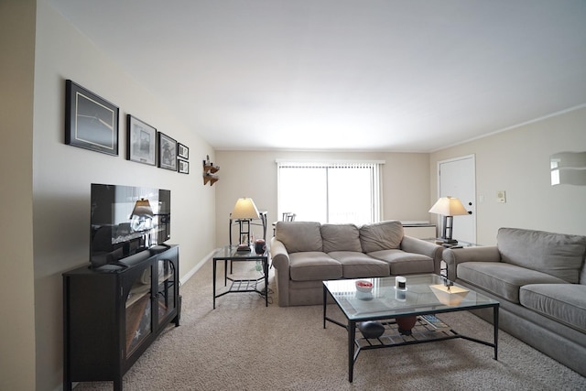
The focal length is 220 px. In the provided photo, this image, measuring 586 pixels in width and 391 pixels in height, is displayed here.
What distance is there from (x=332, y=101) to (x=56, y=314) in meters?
2.96

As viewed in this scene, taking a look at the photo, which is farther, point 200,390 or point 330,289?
point 330,289

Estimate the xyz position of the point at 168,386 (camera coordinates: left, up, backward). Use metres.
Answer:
(0.82, -1.26, -1.47)

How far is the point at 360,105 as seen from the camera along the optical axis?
2.80 meters

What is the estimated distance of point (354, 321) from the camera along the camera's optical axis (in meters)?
1.47

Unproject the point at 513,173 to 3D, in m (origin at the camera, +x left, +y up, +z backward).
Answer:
(-3.62, 0.36, -3.68)

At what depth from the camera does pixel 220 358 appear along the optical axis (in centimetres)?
173

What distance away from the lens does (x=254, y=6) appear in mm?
1353

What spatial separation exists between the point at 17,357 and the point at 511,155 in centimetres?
591

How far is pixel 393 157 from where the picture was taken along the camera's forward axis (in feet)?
18.2

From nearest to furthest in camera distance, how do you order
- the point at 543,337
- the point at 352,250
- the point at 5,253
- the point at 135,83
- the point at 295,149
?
the point at 5,253, the point at 543,337, the point at 135,83, the point at 352,250, the point at 295,149

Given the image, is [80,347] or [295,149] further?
[295,149]

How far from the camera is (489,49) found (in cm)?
176

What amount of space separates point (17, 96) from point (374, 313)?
2.55m

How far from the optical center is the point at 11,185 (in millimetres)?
1248

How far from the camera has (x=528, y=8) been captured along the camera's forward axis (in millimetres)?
1374

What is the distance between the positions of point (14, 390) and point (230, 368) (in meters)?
1.18

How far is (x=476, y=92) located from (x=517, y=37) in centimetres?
93

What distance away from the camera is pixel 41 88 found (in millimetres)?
1299

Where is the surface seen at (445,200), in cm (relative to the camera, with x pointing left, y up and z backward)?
(-199, -7, -292)

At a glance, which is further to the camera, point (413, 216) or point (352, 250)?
point (413, 216)

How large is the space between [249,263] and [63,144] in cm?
332

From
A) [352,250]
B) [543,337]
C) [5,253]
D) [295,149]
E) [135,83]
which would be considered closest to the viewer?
[5,253]
